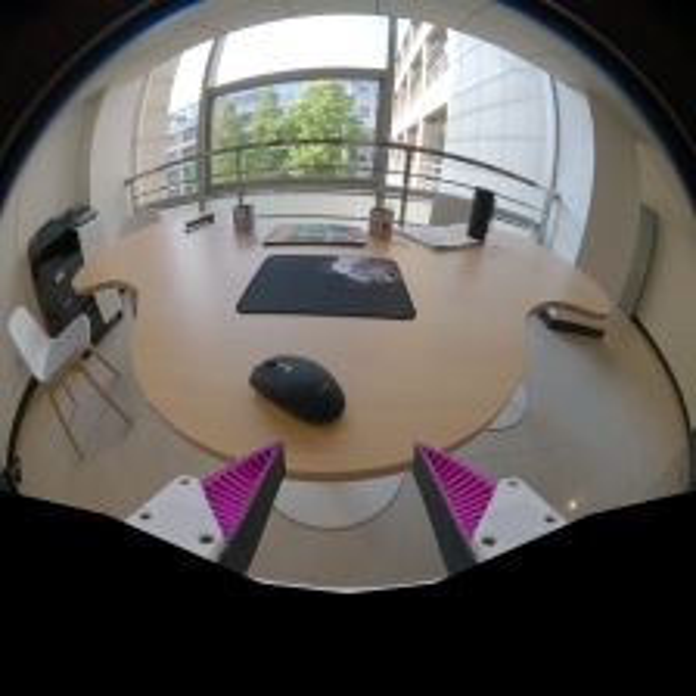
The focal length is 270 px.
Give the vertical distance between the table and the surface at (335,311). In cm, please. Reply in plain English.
Its height is 0.0 centimeters.
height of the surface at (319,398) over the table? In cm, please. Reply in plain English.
It's 2.7 centimeters up.
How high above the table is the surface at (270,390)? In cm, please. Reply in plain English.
It's 2.1 centimeters up.
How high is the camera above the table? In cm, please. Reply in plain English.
The camera is at 23.2 centimeters.
